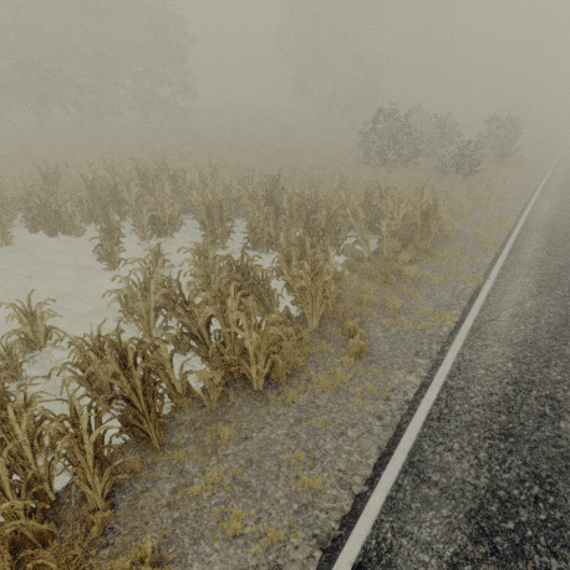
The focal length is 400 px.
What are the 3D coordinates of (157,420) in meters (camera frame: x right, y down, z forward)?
(-1.66, 1.80, 5.48)

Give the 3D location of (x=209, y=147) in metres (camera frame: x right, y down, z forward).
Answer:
(-5.16, -9.73, 29.17)

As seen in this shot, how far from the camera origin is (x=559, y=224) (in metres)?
14.8

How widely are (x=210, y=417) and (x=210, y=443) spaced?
0.51 metres

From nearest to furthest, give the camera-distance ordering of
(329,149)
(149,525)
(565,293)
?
(149,525), (565,293), (329,149)

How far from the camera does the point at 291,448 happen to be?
566 cm

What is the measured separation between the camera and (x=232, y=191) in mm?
14480

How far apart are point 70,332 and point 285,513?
23.6 ft

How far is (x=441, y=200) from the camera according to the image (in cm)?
1183

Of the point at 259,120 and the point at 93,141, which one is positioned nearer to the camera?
the point at 93,141

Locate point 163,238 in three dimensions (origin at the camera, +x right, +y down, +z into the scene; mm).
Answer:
(-4004, -1571, 14009)

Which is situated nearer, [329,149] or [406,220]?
[406,220]

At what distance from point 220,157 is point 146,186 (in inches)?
417

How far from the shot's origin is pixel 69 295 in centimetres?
1135

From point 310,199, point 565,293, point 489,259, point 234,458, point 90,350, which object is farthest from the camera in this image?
point 310,199

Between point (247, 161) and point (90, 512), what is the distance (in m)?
23.5

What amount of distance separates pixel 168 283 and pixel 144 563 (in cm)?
574

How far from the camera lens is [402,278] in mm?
10758

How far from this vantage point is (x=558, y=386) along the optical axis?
634 centimetres

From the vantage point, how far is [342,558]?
163 inches

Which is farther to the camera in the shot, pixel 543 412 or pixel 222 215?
pixel 222 215

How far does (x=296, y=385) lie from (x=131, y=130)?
33.8 meters

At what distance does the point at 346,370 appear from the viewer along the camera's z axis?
7212mm
